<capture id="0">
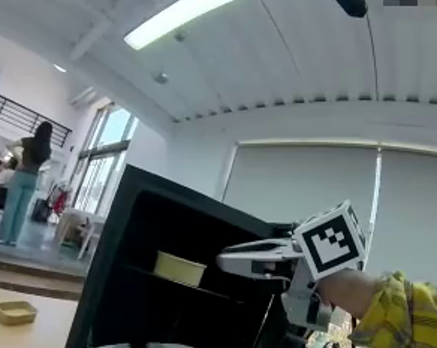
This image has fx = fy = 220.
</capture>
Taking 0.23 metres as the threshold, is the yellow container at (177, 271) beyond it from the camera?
yes
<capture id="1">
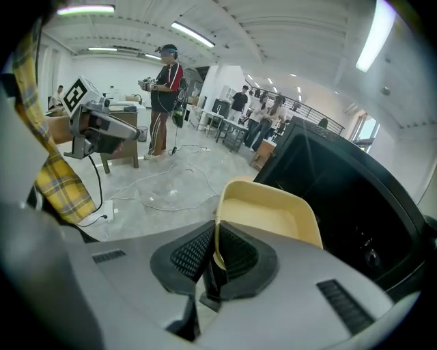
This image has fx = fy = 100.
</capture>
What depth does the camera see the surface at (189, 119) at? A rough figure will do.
3.6 metres
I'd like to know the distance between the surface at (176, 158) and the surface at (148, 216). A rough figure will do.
1.1 metres
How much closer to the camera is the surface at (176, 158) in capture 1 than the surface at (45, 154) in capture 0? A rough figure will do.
0.4 metres
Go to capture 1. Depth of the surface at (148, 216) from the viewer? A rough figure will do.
0.8 metres
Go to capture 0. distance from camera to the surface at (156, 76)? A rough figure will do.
2.2 metres
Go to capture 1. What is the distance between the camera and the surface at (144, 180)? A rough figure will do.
1.1 metres
